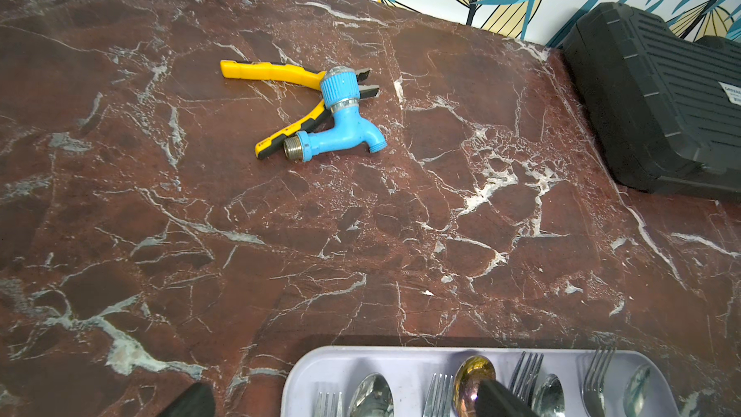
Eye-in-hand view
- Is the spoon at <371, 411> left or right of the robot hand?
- right
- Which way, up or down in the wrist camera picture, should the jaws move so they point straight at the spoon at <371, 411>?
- down
